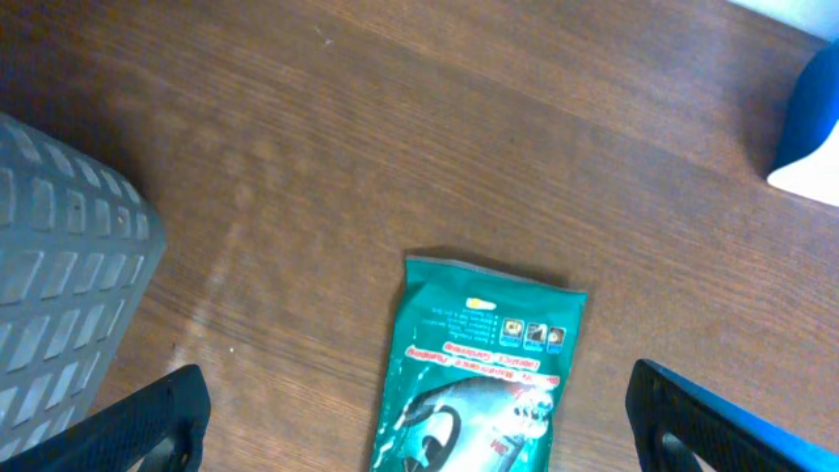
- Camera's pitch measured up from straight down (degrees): 6
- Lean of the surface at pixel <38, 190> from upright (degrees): 7
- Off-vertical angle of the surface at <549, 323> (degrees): 81
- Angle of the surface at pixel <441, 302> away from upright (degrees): 79
